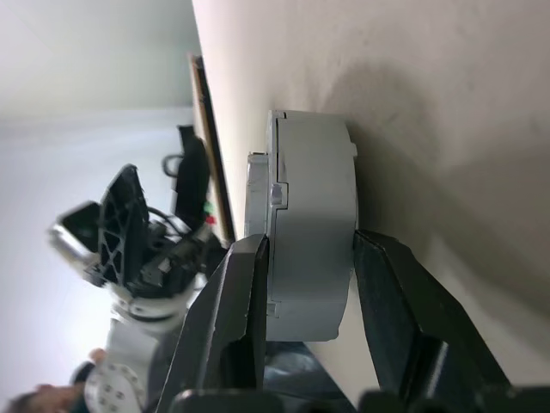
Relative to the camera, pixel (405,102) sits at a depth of 9.2 centimetres.
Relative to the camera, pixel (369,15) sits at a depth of 9.9 centimetres.
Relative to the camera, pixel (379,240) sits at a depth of 8.4 centimetres.
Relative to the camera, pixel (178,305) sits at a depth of 29.2 centimetres.
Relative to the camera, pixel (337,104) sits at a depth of 13.2 centimetres.
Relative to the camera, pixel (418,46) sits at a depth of 8.2 centimetres.
